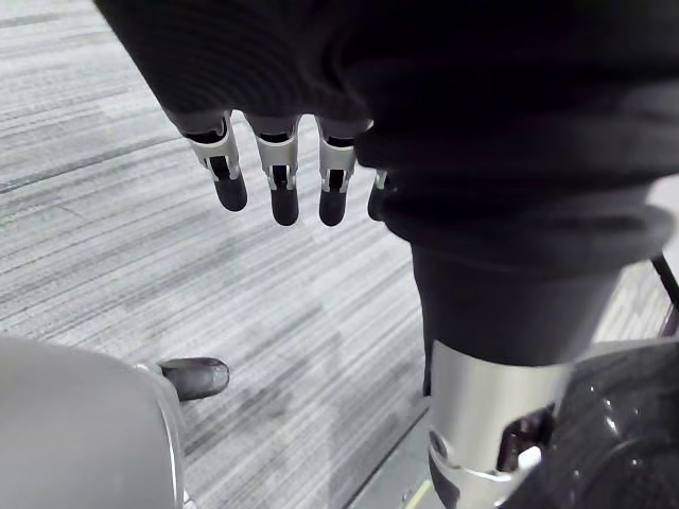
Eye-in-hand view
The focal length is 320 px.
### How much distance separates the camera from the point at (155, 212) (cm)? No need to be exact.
~60 centimetres

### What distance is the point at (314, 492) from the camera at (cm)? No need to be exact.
~59 centimetres

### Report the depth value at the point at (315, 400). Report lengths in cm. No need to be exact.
~64 centimetres

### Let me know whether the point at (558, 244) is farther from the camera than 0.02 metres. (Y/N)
Y

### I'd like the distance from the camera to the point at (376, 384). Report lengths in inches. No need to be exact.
~28 inches

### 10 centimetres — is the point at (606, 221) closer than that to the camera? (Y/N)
Y

